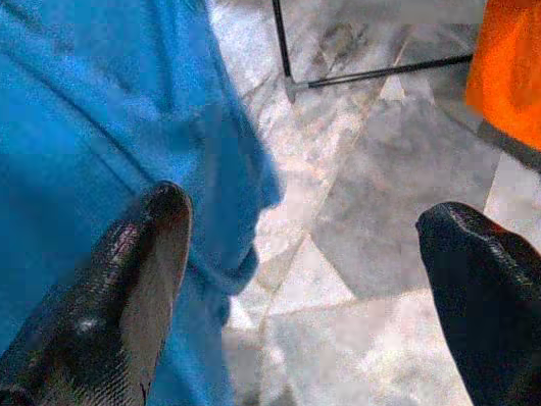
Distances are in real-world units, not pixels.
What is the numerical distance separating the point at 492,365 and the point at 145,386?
0.061 m

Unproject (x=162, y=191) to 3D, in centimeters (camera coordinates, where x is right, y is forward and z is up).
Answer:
(-2.4, 9.2, 0.3)

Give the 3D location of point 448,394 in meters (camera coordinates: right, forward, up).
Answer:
(0.282, 0.651, -0.302)

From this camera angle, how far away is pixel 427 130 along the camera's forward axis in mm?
872

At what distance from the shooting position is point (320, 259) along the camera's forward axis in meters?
0.791

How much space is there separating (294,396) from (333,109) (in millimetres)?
605

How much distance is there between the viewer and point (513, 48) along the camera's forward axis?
2.029ft

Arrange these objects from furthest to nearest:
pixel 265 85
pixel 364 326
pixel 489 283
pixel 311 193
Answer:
pixel 265 85 > pixel 311 193 > pixel 364 326 > pixel 489 283

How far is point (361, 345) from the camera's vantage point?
27.87 inches

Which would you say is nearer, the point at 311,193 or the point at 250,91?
the point at 311,193

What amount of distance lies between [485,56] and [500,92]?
0.212 feet

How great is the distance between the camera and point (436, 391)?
656mm

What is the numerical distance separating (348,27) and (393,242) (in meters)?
0.611

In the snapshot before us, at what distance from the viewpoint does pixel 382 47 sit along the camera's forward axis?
1.008m

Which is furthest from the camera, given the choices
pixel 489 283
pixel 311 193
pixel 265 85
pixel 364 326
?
pixel 265 85

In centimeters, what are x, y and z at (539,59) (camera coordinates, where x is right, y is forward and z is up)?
(39.5, 59.9, 21.1)

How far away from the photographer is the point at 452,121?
2.859 feet

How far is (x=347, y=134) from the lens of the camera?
0.906 meters

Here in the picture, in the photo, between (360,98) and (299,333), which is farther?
(360,98)

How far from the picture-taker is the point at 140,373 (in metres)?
0.070

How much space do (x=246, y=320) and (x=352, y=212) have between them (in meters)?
0.293

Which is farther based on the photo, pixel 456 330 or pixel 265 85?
pixel 265 85
